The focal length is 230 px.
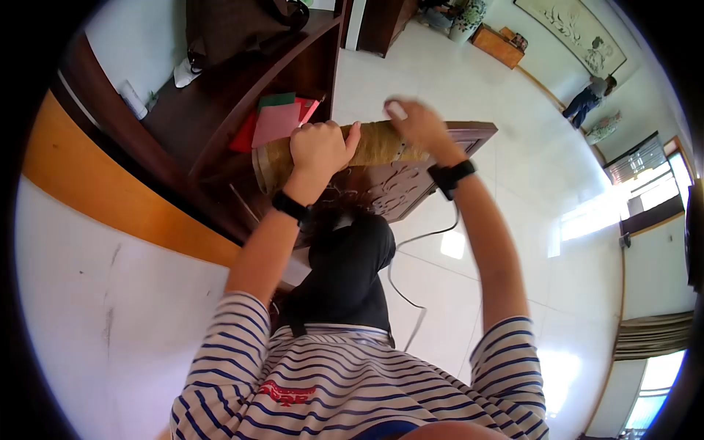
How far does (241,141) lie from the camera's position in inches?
25.39

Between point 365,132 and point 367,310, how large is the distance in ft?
1.298

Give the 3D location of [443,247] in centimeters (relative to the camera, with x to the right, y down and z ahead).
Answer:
(40.1, 5.4, 102.6)

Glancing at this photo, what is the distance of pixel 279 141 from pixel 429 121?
241 mm

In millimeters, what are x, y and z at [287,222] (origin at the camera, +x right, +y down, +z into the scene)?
(-100, -18, 305)

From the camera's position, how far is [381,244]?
0.574 meters

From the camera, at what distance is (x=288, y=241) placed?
31.4 cm

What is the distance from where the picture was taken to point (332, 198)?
1.845ft

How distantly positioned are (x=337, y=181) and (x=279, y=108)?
1.675 feet

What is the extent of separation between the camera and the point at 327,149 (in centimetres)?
30.5

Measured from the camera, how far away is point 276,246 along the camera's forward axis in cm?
29.9

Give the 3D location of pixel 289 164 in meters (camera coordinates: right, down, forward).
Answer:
(-0.110, -0.113, 0.332)

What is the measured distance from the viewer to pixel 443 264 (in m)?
1.052

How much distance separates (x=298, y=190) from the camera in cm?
30.9

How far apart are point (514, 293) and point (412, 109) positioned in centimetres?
31.9

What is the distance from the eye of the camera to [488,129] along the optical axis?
1.453 ft
